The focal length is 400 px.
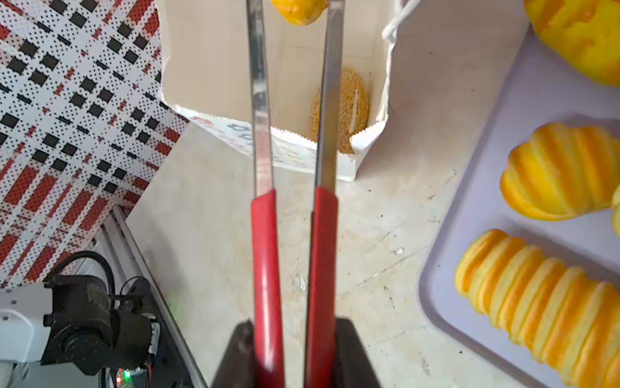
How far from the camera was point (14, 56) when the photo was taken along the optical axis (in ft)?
1.96

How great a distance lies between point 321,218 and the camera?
0.283ft

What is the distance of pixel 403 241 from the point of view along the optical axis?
41.2cm

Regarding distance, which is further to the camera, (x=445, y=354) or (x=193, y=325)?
(x=193, y=325)

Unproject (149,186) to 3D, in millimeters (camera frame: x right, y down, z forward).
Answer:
(-297, -16, 747)

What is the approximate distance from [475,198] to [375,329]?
0.477 ft

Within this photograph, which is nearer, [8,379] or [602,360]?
[602,360]

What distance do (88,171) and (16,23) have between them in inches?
10.50

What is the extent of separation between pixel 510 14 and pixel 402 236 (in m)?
0.25

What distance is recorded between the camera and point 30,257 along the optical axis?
74.8 cm

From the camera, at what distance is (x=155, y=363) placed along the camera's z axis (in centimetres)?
55.2

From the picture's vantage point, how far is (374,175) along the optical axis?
45.8 centimetres

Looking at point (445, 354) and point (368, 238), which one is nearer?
point (445, 354)

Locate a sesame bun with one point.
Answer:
(351, 97)

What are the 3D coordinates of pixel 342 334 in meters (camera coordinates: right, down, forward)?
(0.006, 0.024, 0.083)

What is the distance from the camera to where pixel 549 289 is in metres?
0.29

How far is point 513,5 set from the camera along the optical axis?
42.1 centimetres

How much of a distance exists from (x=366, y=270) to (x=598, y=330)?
0.20 meters
